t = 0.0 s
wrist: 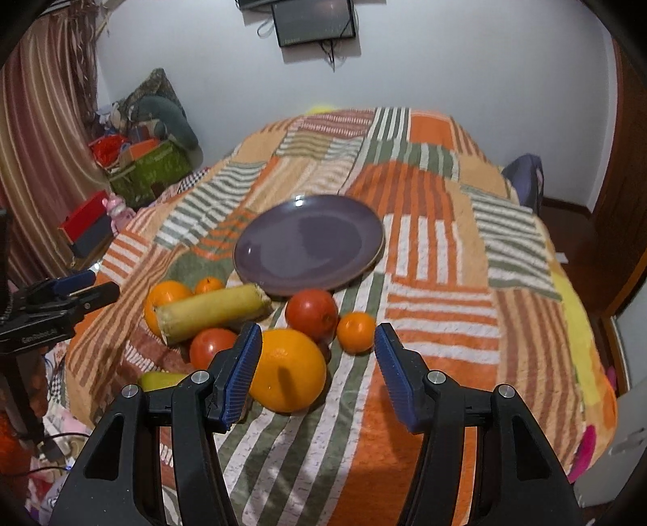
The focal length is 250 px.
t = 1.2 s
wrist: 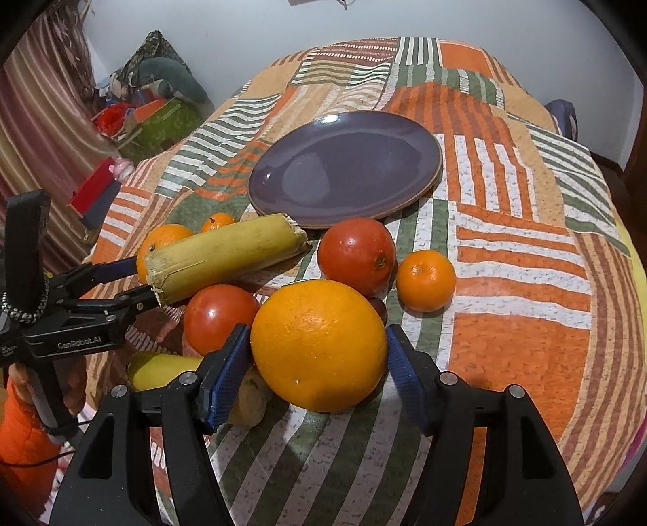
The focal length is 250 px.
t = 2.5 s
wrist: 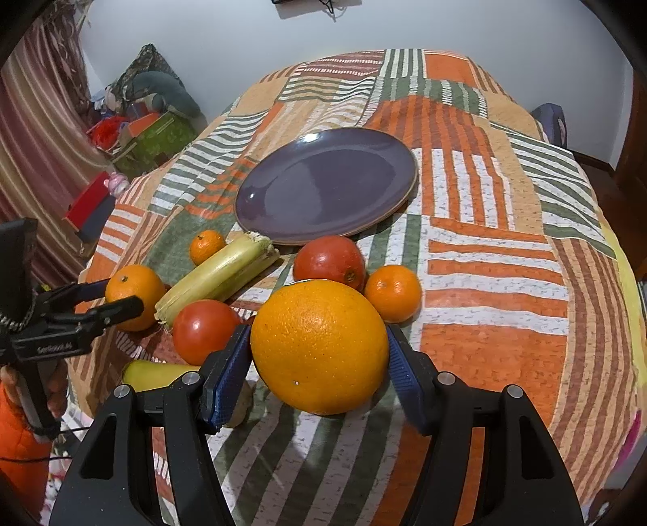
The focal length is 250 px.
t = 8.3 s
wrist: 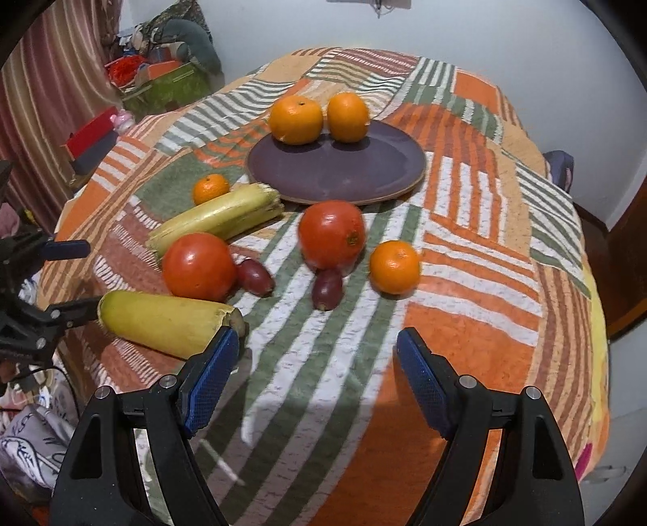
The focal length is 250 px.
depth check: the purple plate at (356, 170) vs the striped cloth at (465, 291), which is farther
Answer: The purple plate.
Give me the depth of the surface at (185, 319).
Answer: 115 mm.
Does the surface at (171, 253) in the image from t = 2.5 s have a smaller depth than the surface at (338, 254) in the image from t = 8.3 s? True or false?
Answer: False.
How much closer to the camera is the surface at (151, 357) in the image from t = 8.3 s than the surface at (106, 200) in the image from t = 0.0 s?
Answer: 615 mm.
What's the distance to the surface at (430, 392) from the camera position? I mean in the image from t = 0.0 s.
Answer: 64 mm.
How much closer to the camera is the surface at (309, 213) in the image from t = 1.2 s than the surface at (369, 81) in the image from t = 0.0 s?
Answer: 814 mm.
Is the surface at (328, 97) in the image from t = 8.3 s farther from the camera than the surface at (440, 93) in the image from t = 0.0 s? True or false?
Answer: False.
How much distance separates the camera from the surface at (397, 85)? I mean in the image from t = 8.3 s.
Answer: 377 mm.
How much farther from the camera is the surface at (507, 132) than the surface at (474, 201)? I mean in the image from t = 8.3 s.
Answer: 113 mm.
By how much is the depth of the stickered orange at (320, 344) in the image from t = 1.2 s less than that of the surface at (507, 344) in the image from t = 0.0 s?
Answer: 79 mm.
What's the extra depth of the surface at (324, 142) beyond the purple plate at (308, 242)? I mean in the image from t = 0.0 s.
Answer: 211 mm.
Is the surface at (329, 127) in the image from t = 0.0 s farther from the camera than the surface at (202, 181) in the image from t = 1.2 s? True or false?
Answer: True.
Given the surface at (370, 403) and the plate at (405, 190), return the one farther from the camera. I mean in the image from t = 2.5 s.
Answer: The plate at (405, 190).
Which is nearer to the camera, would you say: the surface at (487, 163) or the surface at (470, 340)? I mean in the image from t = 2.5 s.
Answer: The surface at (470, 340).
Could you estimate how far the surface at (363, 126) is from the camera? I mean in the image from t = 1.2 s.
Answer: 252 mm.
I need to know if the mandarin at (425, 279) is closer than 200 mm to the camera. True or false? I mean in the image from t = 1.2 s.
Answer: True.
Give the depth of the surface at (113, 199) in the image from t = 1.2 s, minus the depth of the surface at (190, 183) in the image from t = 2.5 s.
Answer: 360 mm.
